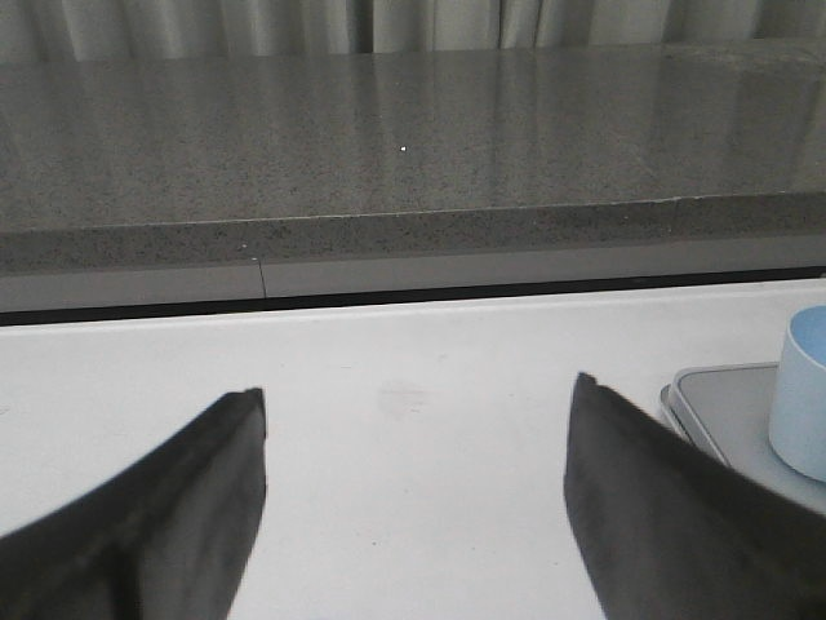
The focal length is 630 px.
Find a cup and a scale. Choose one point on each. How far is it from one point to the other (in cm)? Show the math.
Cup: at (798, 407), depth ~ 35.7 cm
Scale: at (718, 406), depth ~ 42.5 cm
Offset in the image plane ~ 1.8 cm
Depth offset = 42.5 - 35.7 = 6.8 cm
Straight-line distance = sqrt(offset in the image plane**2 + depth offset**2) = sqrt(1.8**2 + 6.8**2) = 7.0 cm
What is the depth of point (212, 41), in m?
1.074
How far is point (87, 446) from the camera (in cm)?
45.6
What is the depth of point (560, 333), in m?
0.559
